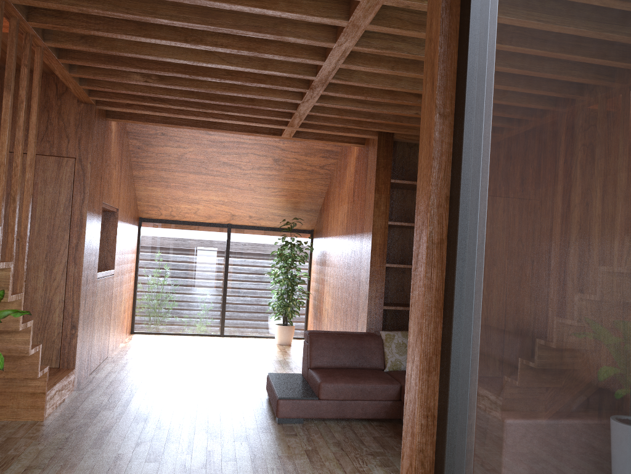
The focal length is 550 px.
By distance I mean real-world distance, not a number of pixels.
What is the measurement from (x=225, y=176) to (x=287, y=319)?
2.09 meters

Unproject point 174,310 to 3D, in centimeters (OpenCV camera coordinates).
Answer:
(-204, 95, 742)

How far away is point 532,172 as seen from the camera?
112cm

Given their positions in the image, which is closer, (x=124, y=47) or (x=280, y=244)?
(x=124, y=47)

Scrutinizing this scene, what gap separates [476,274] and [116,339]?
565cm

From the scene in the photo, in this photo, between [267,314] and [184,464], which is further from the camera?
[267,314]

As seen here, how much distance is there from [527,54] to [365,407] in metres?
3.21

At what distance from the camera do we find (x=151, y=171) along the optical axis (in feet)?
21.5

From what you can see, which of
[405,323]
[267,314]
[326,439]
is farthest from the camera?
[267,314]

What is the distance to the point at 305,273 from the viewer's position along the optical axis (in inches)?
290

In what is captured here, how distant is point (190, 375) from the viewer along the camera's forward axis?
5119 mm

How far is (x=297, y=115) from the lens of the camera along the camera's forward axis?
4.32 metres

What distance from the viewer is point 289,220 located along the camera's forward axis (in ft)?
24.8

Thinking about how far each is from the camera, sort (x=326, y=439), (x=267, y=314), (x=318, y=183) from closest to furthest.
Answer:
1. (x=326, y=439)
2. (x=318, y=183)
3. (x=267, y=314)

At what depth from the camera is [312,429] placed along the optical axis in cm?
375

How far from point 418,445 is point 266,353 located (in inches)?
206

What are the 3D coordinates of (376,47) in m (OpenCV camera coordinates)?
(0.27, -1.01, 2.88)

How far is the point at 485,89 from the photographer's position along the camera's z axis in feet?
4.39

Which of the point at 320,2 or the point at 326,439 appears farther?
the point at 326,439

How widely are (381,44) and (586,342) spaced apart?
2.31 metres

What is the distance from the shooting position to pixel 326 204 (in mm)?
7001

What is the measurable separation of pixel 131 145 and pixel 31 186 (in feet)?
10.3

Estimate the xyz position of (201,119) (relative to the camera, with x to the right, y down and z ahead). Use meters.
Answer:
(-1.05, -1.03, 4.67)
